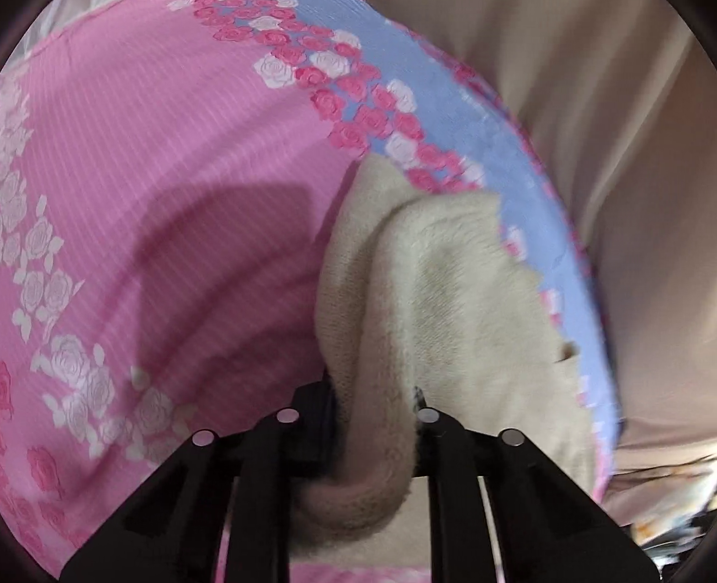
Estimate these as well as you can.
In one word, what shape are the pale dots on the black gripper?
round
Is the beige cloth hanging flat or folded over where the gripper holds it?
folded over
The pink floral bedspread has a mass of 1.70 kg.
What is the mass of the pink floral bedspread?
1.70 kg
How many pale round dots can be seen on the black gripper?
There are four pale round dots on the gripper.
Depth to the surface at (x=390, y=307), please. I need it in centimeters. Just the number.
10.3
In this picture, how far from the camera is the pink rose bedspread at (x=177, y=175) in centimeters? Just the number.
11.0
